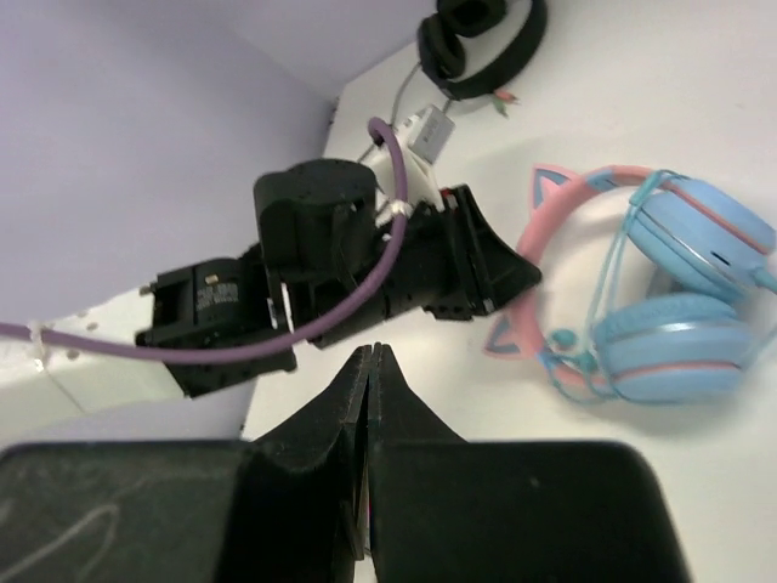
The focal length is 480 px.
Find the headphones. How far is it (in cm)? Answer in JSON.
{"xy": [670, 349], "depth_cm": 26.5}
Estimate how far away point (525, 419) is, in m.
0.402
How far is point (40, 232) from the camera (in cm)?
65.8
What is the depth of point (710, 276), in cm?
26.1
